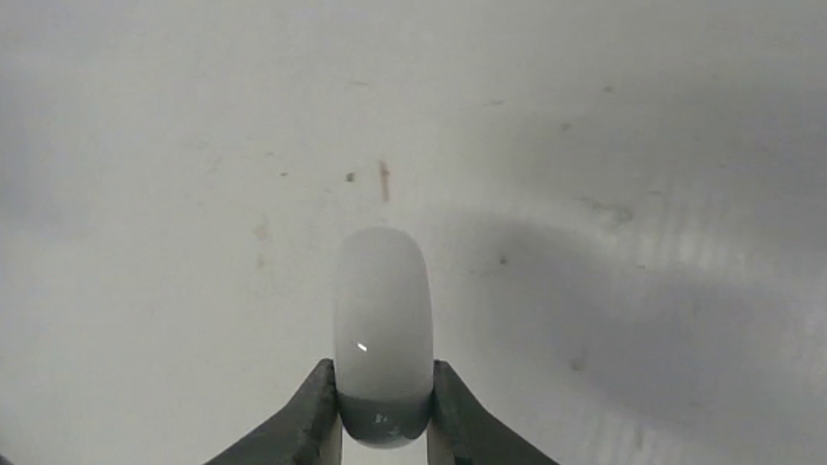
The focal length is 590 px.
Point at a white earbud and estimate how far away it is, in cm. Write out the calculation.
Position in the image: (382, 317)
Opposite edges: (335, 337), (432, 337)
Size in the image = 432 − 335 = 97 px
True size ≈ 2.0 cm
Distance = focal length × true size / size in the image = 590 × 2.0 / 97 = 12.2 cm
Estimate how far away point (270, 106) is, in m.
0.254
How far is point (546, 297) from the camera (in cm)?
19.6
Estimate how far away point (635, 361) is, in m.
0.182
